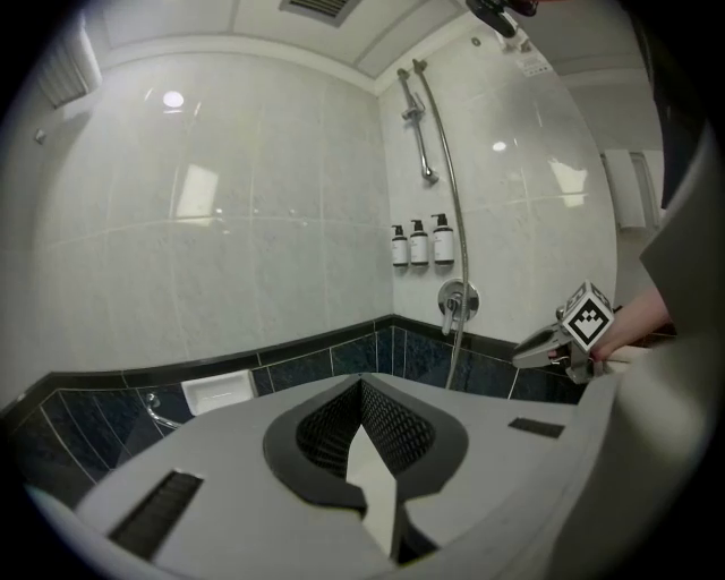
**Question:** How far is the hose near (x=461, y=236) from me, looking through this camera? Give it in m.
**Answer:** 0.490 m

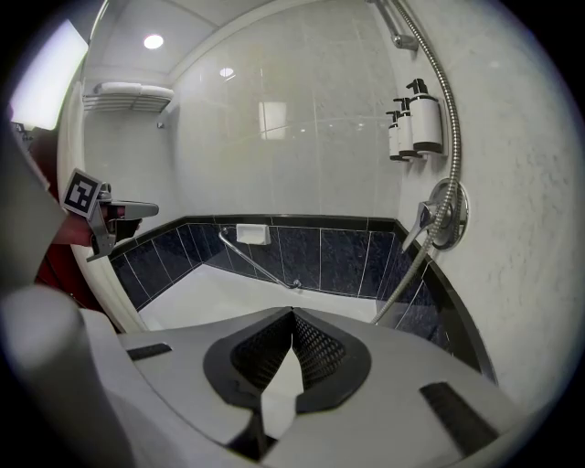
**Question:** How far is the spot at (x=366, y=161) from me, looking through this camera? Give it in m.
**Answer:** 0.457 m

